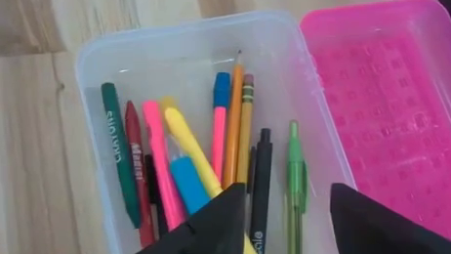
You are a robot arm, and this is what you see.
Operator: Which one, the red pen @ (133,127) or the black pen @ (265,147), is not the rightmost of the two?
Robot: the red pen
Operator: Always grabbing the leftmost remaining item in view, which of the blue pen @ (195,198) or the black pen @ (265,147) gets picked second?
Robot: the black pen
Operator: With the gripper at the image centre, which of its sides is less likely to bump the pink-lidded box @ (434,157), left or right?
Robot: left
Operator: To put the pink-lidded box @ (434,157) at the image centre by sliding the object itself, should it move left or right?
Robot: left
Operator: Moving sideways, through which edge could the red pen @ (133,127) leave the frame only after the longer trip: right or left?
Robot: right
